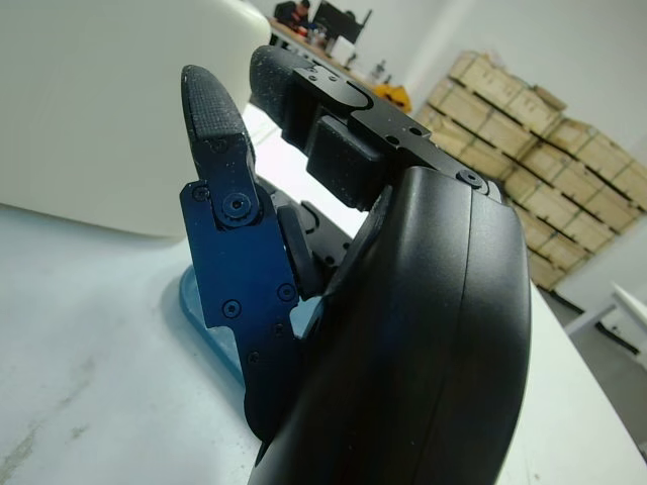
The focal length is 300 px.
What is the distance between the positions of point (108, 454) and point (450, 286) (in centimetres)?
15.2

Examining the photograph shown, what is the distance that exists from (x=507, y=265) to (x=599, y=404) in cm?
50.7

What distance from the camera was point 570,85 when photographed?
2763 mm

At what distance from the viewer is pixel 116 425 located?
0.432 ft

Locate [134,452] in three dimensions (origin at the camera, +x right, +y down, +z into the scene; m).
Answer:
(-0.076, 0.092, 0.128)

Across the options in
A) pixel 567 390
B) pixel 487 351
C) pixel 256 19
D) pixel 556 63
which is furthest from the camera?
pixel 556 63

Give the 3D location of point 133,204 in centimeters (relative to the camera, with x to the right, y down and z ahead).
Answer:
(-11.6, -2.1, 19.6)

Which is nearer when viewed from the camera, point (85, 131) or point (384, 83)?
point (85, 131)

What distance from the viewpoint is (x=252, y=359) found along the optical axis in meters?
0.073

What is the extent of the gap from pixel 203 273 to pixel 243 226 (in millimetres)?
15

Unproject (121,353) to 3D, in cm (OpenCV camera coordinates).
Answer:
(-9.7, 5.9, 15.4)

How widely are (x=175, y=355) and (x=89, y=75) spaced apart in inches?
5.88

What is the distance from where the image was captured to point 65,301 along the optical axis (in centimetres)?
15.8

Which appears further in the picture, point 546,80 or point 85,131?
point 546,80

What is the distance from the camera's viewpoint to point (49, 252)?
0.173 meters

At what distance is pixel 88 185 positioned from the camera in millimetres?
180

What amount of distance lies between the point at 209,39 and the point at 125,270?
141 millimetres

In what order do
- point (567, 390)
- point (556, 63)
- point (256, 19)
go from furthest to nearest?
point (556, 63)
point (567, 390)
point (256, 19)

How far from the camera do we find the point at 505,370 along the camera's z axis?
53 millimetres

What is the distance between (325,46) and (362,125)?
4.035 m

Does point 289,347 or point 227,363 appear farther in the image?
point 227,363

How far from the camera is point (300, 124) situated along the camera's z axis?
10.3 cm

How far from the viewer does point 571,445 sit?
29.0 cm
